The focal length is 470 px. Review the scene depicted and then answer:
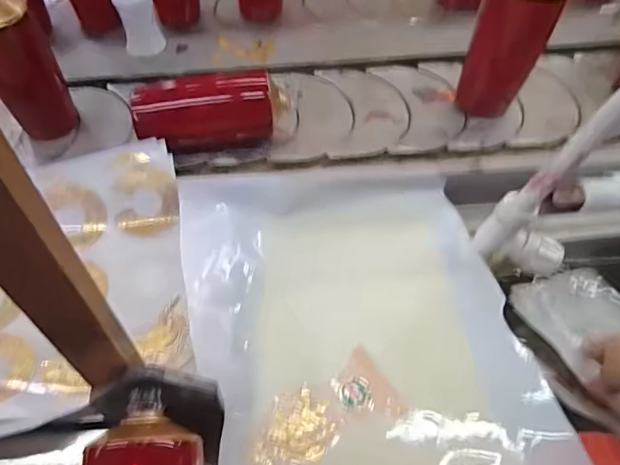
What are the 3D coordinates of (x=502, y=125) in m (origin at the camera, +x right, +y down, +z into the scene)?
(0.251, -0.141, 0.650)

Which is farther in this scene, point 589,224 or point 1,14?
point 589,224

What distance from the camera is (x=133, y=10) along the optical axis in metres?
0.66

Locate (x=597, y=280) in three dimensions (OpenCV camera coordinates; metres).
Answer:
(0.342, 0.058, 0.595)

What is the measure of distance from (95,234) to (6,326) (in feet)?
0.46

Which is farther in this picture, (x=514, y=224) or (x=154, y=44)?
(x=154, y=44)

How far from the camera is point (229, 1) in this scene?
2.739 ft

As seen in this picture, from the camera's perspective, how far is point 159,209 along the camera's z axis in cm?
54.9

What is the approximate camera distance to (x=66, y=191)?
0.54 metres

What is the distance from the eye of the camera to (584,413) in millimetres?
507

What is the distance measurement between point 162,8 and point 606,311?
75.6cm

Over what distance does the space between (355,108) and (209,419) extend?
18.21 inches

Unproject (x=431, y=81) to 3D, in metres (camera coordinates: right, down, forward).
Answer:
(0.171, -0.214, 0.695)

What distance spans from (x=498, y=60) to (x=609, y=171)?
0.19 m

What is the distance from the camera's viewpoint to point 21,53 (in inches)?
20.89

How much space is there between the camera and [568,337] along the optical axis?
1.857 ft

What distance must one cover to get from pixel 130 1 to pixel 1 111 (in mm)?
234

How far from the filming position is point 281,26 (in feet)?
2.58

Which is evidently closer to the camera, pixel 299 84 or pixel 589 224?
pixel 589 224

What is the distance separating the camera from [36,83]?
556 mm

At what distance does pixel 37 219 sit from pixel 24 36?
433 mm

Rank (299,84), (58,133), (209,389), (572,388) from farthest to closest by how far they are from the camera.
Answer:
(299,84) > (58,133) > (572,388) > (209,389)

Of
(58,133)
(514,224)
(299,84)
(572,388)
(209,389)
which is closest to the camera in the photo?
(209,389)
